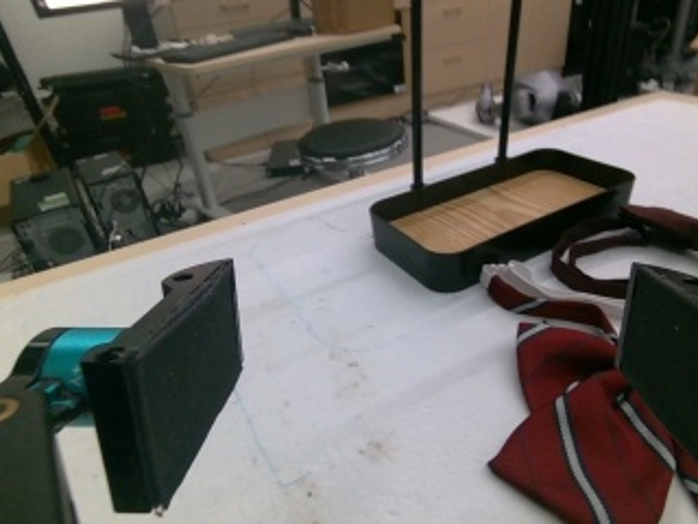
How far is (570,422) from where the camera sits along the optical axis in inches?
7.84

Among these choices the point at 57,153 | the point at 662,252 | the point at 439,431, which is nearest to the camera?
the point at 439,431

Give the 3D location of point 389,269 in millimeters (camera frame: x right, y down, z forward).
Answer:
(29, 5, 334)

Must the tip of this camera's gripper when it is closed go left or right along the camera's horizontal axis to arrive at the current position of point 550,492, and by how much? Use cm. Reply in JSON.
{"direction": "right", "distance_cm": 6.0}

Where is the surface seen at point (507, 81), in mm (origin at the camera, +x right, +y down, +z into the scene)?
(127, -145, 370)

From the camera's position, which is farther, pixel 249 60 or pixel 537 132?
pixel 249 60

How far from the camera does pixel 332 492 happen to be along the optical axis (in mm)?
195

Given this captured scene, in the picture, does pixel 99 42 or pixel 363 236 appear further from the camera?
pixel 99 42

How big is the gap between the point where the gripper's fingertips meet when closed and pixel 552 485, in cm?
12.3

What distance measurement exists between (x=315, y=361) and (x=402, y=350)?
0.159 ft

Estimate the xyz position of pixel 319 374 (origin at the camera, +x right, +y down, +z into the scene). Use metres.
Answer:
(-0.015, 0.060, 0.254)

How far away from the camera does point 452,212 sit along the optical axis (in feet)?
1.230

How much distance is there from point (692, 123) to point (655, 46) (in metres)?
3.319

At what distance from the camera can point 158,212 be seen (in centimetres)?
194.7

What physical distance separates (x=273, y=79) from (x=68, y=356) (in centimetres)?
260.3

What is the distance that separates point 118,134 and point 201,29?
71.5cm

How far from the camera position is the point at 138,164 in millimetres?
2588

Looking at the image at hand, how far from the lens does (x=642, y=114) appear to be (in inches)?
22.33

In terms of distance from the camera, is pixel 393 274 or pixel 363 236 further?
pixel 363 236

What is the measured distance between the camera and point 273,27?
68.01 inches

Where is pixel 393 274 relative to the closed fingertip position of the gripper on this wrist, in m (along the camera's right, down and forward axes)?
(0.013, 0.002, 0.216)

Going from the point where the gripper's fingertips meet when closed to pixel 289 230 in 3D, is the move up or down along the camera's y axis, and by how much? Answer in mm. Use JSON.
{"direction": "up", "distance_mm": 33}

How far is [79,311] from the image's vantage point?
332 millimetres

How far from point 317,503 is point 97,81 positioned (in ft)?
8.680

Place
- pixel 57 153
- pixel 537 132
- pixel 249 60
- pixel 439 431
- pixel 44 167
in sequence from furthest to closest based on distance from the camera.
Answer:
pixel 57 153
pixel 44 167
pixel 249 60
pixel 537 132
pixel 439 431

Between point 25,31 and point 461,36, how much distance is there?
229.2cm

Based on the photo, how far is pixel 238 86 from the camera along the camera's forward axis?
2.440 metres
